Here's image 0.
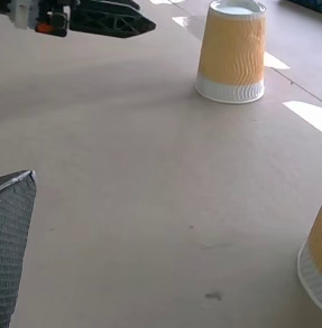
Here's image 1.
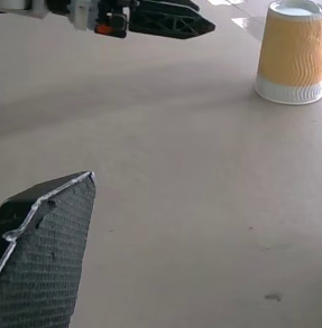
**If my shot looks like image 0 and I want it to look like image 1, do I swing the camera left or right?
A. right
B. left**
B.

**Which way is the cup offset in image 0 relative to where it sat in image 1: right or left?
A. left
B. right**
A.

